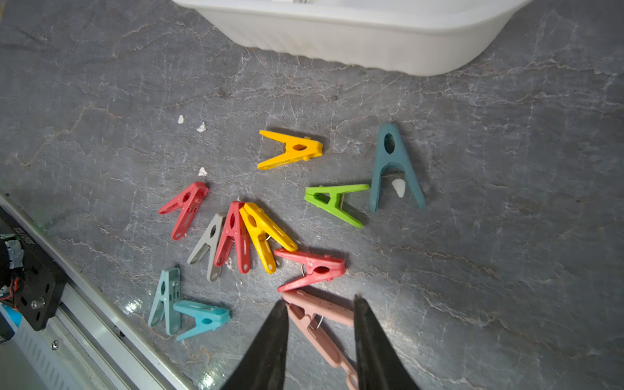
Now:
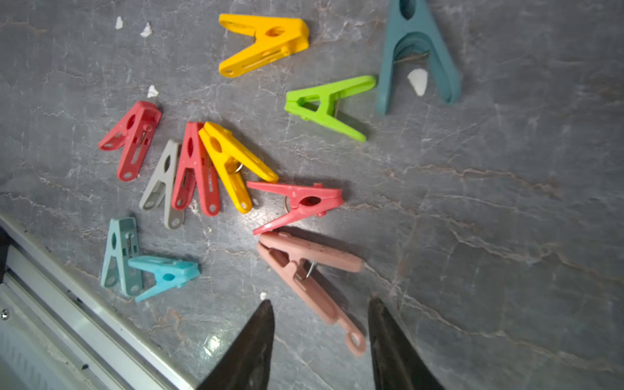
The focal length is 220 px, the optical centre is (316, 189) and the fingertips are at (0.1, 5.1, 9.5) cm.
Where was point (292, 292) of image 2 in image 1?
[305, 338]
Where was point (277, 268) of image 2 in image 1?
[294, 320]
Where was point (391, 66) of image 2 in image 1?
[379, 180]
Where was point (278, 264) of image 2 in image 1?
[296, 316]
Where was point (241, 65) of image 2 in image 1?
[273, 164]
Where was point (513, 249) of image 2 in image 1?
[469, 315]
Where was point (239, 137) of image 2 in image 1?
[268, 214]
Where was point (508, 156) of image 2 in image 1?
[462, 246]
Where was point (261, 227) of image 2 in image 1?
[284, 286]
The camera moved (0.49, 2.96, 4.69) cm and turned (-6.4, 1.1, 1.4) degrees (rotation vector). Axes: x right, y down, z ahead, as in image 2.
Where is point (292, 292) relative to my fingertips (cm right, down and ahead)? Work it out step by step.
Match in image 1: (305, 338)
Lens distortion: small
With the camera's turn undone = (305, 338) rotated by (6.4, -1.1, -1.4) degrees = (305, 305)
Disparity in x = 305 - 292 = 13 px
Pixels from centre = 305 - 316 = -11 px
Depth = (focal length × move right - pixels from centre × move ahead) / disparity = (220 × 0.49 - (-11) × 4.69) / 13 = (107.8 - (-51.59)) / 13 = 159.39 / 13 = 12.3 cm
Right of the camera ≈ -1.3 cm
Down from the camera ≈ 5.4 cm
Offset = (right, down, depth) - fingertips = (-1.3, 5.4, 12.3) - (0.1, 5.1, 9.5) = (-1.4, 0.3, 2.8) cm
Between the fingers? no
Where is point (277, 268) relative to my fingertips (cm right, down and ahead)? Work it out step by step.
Match in image 1: (294, 320)
Lens distortion: small, but non-square pixels can throw off triangulation
Estimated depth ≈ 12.1 cm
Right of the camera ≈ -2.1 cm
Down from the camera ≈ 4.1 cm
Offset = (right, down, depth) - fingertips = (-2.1, 4.1, 12.1) - (0.1, 5.1, 9.5) = (-2.2, -1.0, 2.6) cm
Between the fingers? no
